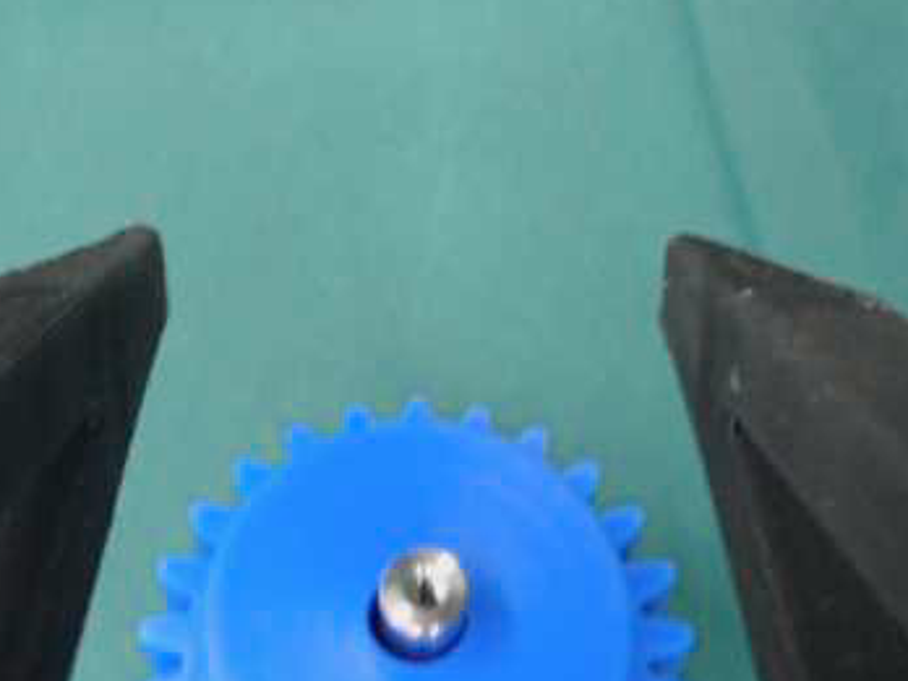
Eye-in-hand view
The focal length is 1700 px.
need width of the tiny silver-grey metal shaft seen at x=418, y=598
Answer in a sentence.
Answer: Measured across, the tiny silver-grey metal shaft seen at x=418, y=598 comes to 1.2cm.
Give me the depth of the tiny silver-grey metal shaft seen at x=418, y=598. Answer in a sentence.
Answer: The camera's distance to the tiny silver-grey metal shaft seen at x=418, y=598 comes out to 22.4cm.
